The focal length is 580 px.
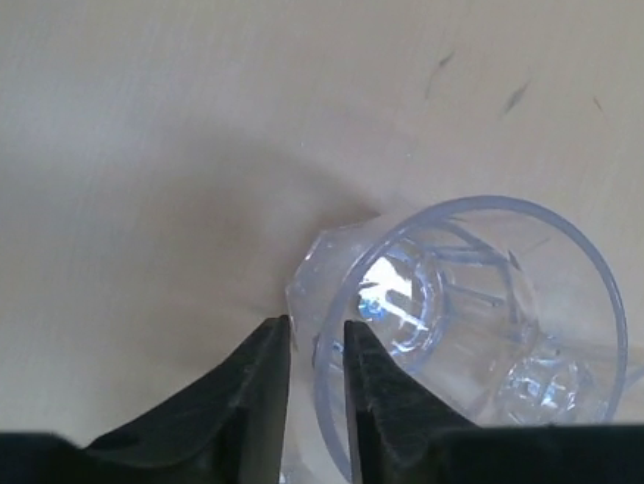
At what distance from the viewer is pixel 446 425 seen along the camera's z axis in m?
0.078

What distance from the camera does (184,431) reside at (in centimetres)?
7.7

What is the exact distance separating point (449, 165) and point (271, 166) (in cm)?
7.0

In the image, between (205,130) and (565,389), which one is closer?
(205,130)

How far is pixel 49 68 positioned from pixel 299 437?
0.509 ft

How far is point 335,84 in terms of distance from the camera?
214 millimetres

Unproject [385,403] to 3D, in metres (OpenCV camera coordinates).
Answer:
(0.010, 0.025, 0.088)

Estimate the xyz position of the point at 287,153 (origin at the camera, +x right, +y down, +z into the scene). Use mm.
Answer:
(-12, -32, 212)

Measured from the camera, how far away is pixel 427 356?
22.7 cm

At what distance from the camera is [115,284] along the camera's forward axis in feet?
0.661

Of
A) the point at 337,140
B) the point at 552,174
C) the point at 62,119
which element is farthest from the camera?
the point at 552,174

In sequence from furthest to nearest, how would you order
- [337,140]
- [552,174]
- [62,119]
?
[552,174] > [337,140] > [62,119]

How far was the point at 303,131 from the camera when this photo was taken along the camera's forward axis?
212 mm

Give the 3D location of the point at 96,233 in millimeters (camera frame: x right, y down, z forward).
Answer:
(-77, -3, 199)

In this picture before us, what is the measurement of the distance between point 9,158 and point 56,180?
16 millimetres

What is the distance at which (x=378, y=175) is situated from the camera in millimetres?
220

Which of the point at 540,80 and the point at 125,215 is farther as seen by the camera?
the point at 540,80

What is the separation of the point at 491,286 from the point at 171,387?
0.131 m

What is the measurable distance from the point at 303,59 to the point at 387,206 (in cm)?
6.2

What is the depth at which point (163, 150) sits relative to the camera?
20.2 cm

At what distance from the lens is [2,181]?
191mm

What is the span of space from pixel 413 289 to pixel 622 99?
12.2 cm
